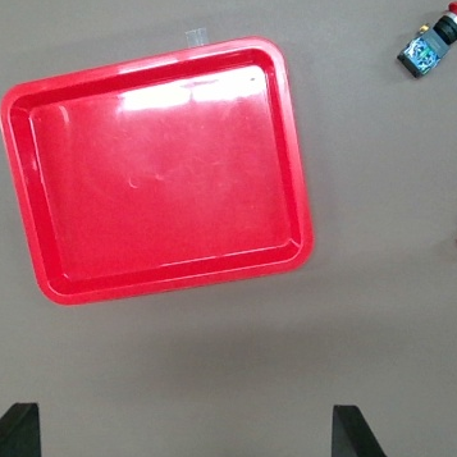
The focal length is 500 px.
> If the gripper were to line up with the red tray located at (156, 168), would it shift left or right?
left
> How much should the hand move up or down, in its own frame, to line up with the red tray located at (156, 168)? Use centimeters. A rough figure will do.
up by 10
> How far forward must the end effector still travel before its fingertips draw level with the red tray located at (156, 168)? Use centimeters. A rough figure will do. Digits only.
43
